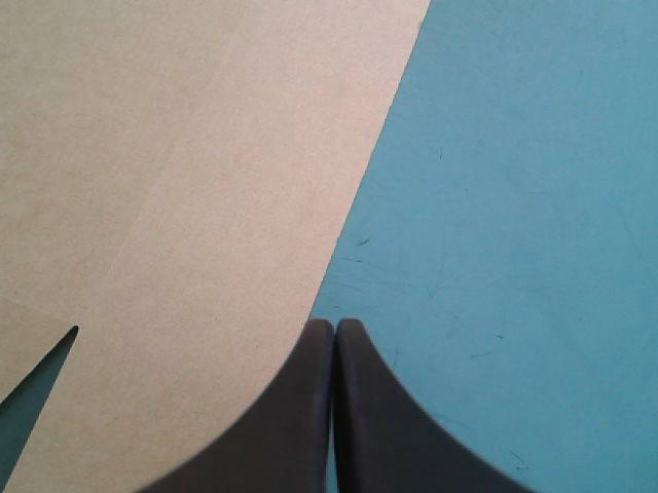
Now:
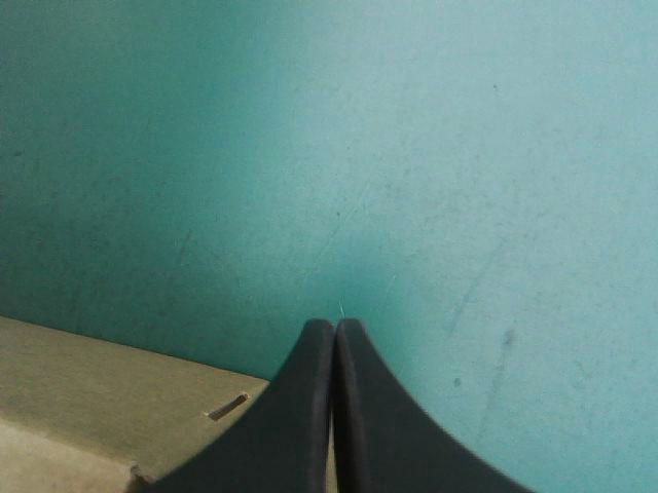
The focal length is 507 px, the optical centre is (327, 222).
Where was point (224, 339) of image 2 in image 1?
out of view
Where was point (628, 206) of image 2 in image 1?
out of view
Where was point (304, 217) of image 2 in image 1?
out of view
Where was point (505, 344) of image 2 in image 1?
out of view
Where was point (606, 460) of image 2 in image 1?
[511, 69]
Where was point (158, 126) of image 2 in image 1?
out of view
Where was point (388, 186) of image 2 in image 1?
out of view
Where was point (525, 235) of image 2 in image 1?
out of view
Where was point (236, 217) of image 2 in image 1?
out of view
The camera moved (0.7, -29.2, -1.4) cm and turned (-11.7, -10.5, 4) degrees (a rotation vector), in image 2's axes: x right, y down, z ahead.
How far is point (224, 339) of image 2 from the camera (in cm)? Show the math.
Same point in image 1: out of view, so can't triangulate
Depth ≈ 29.4 cm
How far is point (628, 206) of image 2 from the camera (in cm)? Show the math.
Same point in image 1: out of view, so can't triangulate
Depth ≈ 28.5 cm
